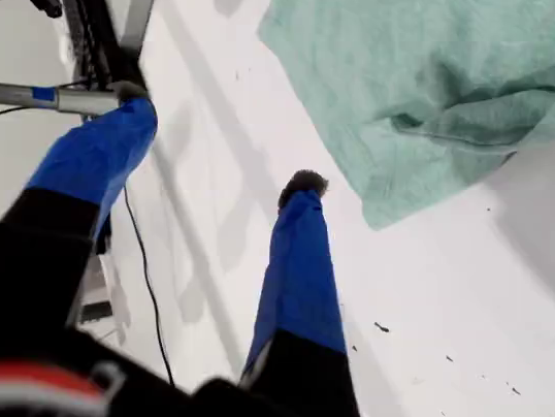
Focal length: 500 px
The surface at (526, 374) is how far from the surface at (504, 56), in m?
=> 0.137 meters.
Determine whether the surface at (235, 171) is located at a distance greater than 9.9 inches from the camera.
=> Yes.
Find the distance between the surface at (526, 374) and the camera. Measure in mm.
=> 220 millimeters.
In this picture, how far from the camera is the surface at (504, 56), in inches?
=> 8.4 inches.
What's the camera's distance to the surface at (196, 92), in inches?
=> 20.5 inches.
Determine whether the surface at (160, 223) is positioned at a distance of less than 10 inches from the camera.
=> No.
